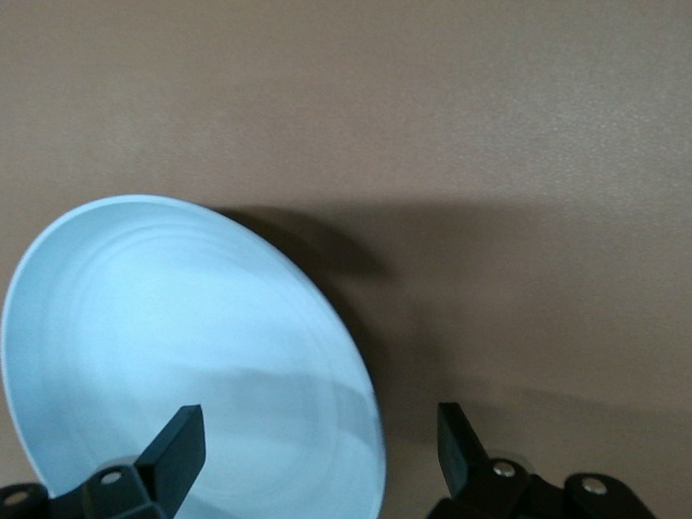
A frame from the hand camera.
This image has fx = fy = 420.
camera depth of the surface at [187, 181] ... 192 millimetres.
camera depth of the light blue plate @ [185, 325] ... 201 millimetres.
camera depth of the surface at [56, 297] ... 204 millimetres.
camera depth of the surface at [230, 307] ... 191 millimetres.
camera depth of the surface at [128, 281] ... 204 millimetres.
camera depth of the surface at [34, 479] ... 262 millimetres.
